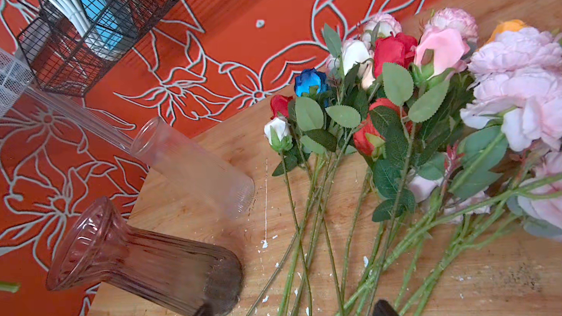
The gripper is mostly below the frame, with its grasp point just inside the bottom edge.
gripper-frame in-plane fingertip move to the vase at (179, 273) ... Left 14 cm, then down 17 cm
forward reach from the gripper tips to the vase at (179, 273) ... 18 cm
